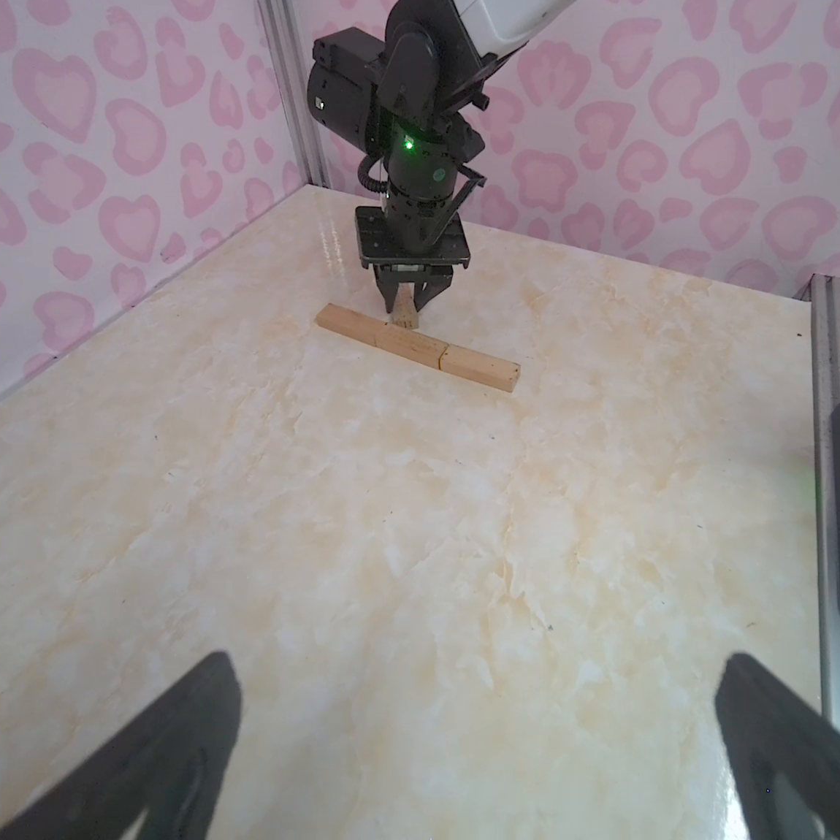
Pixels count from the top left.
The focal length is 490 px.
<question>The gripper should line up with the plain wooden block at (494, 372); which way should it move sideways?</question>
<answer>right</answer>
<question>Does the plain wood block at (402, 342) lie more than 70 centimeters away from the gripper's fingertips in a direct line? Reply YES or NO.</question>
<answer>NO</answer>
